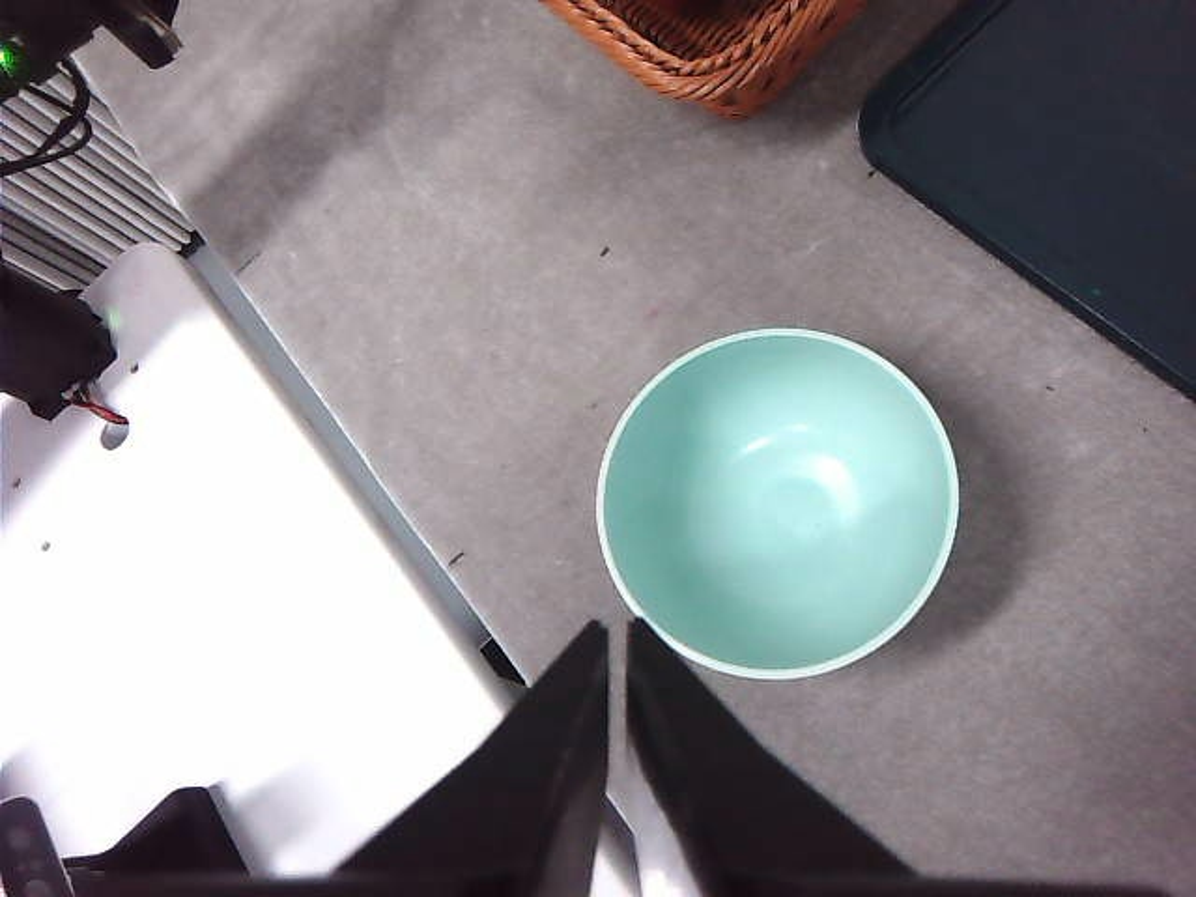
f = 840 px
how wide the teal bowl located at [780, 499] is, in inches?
4.6 inches
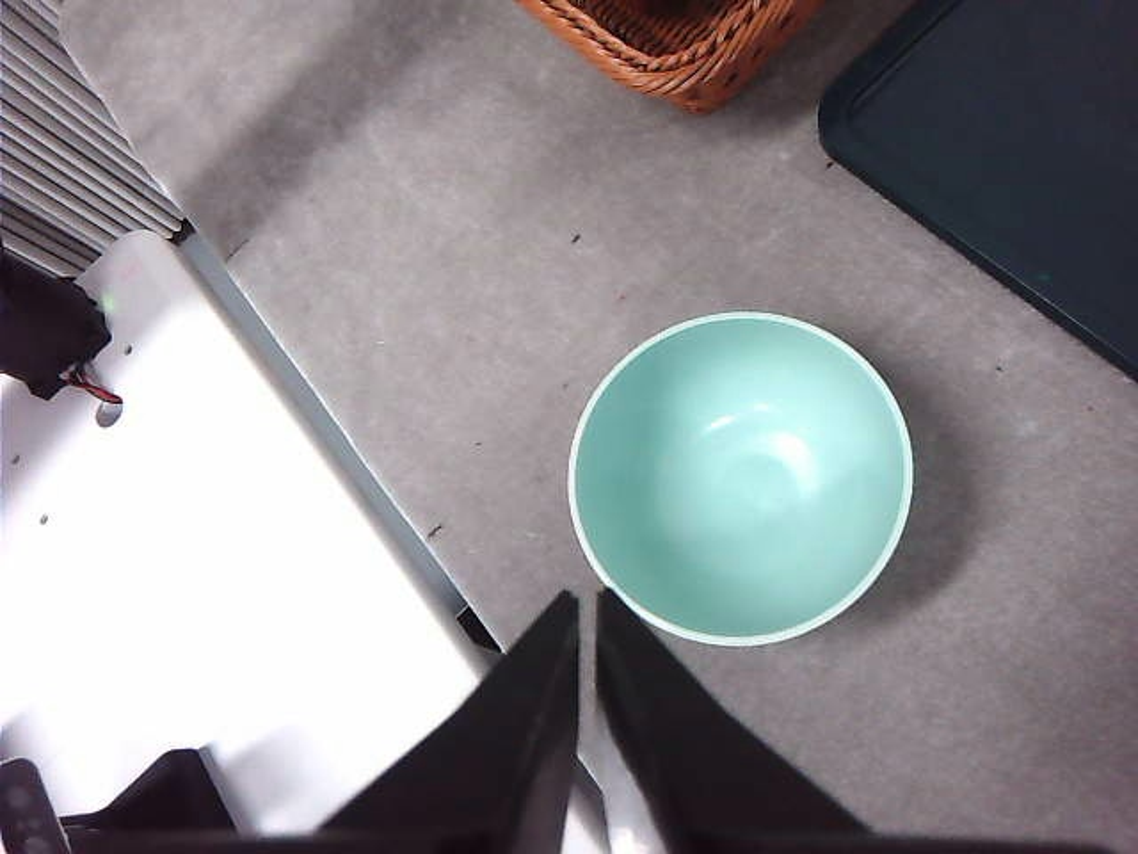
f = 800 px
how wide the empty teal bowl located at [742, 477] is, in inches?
4.6 inches
